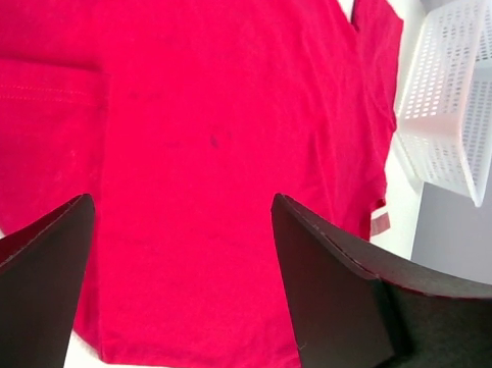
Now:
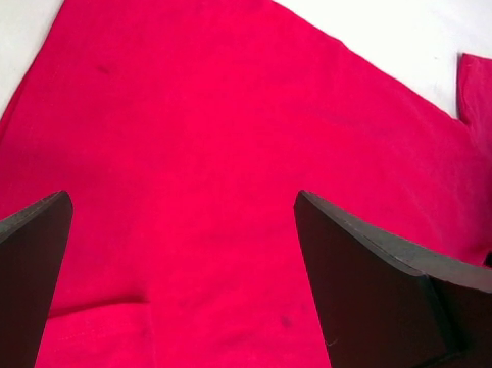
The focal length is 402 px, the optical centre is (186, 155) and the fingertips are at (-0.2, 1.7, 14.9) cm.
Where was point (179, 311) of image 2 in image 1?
[131, 100]
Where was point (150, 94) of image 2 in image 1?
out of view
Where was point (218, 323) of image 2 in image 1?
[163, 122]
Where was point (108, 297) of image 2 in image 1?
[69, 59]
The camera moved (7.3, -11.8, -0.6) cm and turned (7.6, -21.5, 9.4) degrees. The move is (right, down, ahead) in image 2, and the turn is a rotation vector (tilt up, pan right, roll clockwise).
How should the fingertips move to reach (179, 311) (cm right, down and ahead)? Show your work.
In image 1: (131, 100)
Lens distortion: small
Without the rotation = (131, 100) rotated by (-7.6, 21.5, -9.4) degrees = (279, 151)
Parallax in y = 151 - 311 = -160 px
Pixels from centre = 151 - 155 = -4 px
Depth = (focal length × move down - pixels from centre × move ahead) / parallax = (402 × (-11.8) - (-4) × (-0.6)) / (-160) = (-4743.6 - 2.4) / (-160) = -4746 / (-160) = 29.7 cm
Right of the camera = (x - centre x) × depth / focal length = (179 - 186) × 29.7 / 402 = -0.5 cm
Down from the camera = (y - centre y) × depth / focal length = (311 - 155) × 29.7 / 402 = 11.5 cm
Offset = (right, down, depth) - fingertips = (-0.5, 11.5, 29.7) - (-0.2, 1.7, 14.9) = (-0.3, 9.8, 14.8) cm
Between the fingers? no
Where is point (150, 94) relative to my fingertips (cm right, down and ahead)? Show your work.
In image 1: out of view, so can't triangulate
Estimated depth ≈ 30.7 cm
Right of the camera = (x - centre x) × depth / focal length = (150 - 186) × 30.7 / 402 = -2.7 cm
Down from the camera = (y - centre y) × depth / focal length = (94 - 155) × 30.7 / 402 = -4.7 cm
Offset = (right, down, depth) - fingertips = (-2.7, -4.7, 30.7) - (-0.2, 1.7, 14.9) = (-2.5, -6.4, 15.8) cm
Between the fingers? no
